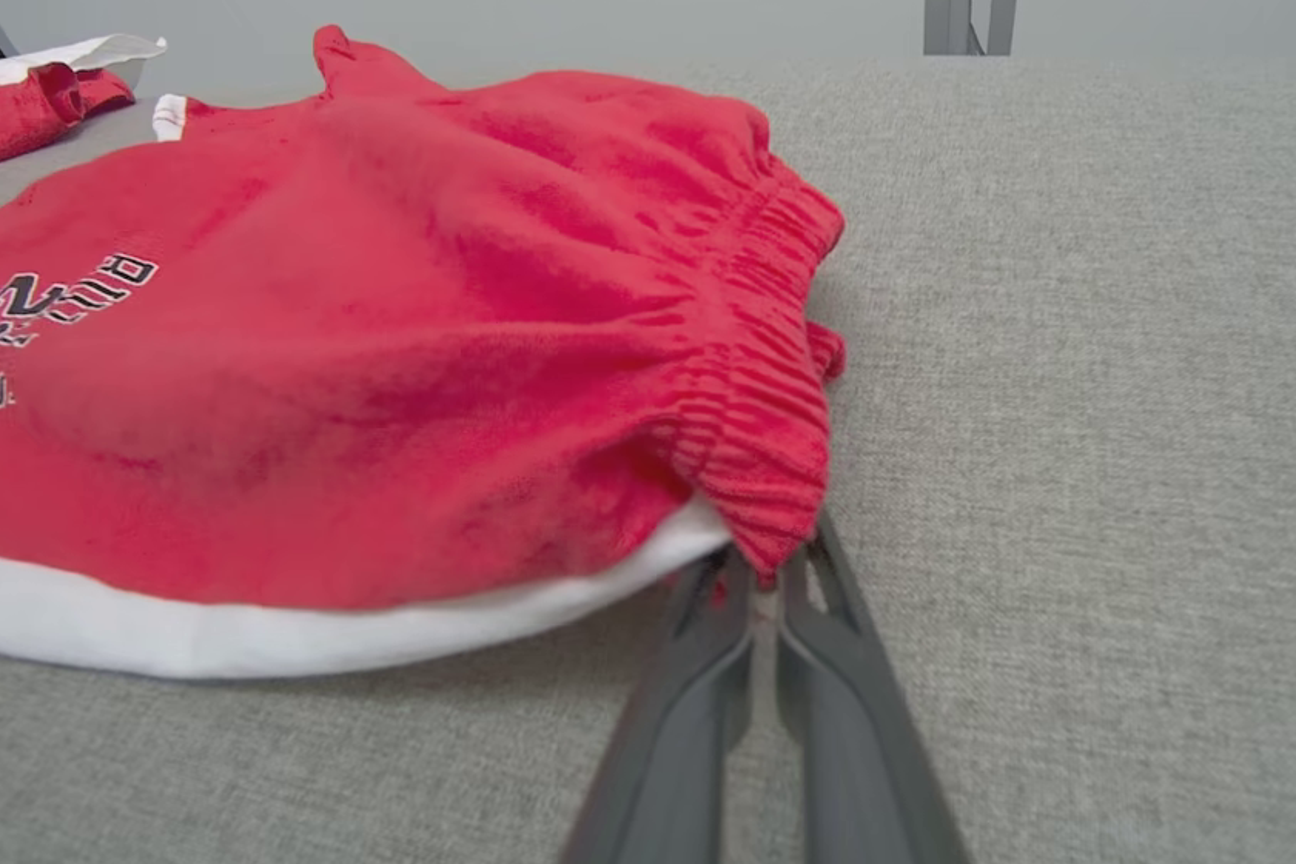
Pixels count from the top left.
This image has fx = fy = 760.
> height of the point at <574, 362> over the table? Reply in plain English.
It's 4.3 cm up.
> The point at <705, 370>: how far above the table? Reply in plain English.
Its height is 4.6 cm.
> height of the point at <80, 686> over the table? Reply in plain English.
Its height is 0.0 cm.
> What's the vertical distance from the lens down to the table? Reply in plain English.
It's 11.2 cm up.
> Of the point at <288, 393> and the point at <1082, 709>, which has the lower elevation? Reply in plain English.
It's the point at <1082, 709>.
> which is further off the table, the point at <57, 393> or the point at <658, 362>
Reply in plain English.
It's the point at <658, 362>.
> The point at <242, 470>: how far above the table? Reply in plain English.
Its height is 1.8 cm.
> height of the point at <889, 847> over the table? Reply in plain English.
It's 5.1 cm up.
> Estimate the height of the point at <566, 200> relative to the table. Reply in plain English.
It's 4.7 cm up.
